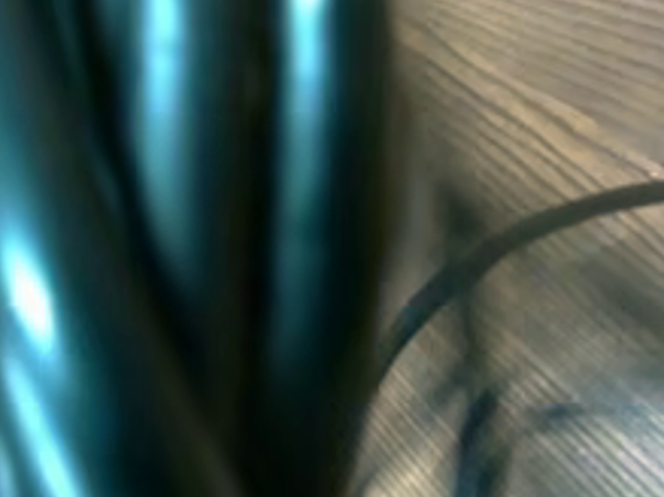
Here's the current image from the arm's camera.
Query: Depth to the spot at pixel (441, 301), please.
Result: I'd say 422 millimetres.
Query: What's the camera's distance to the spot at pixel (459, 219)?
Result: Depth: 431 millimetres.
Query: Okay, the spot at pixel (92, 340) versus the spot at pixel (510, 240): which one's closer to the camera?
Result: It's the spot at pixel (92, 340).
Query: Looking at this photo, what's the depth of the spot at pixel (629, 7)?
Result: 424 millimetres, roughly.
Query: What distance is the spot at pixel (604, 150) from the camera at?
Result: It's 408 millimetres away.
Query: how far away is the spot at pixel (610, 95) from the camera in this shot
Result: It's roughly 415 millimetres from the lens.
